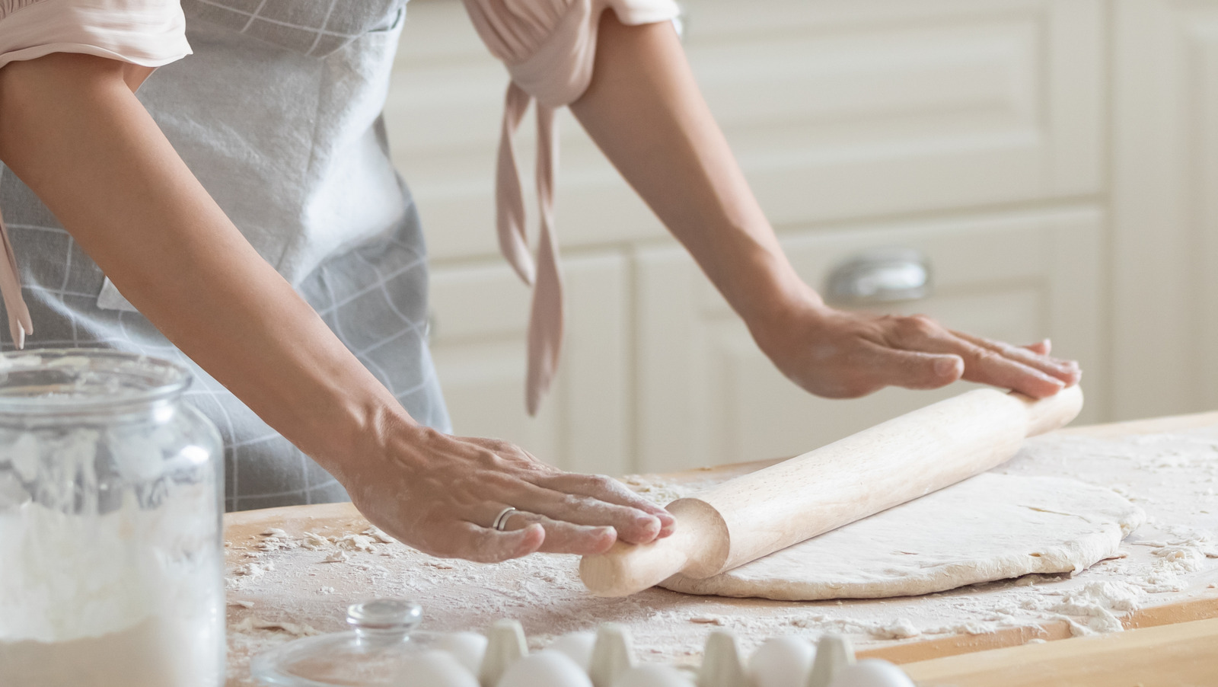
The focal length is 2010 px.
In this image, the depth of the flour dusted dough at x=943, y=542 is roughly forty-two inches.
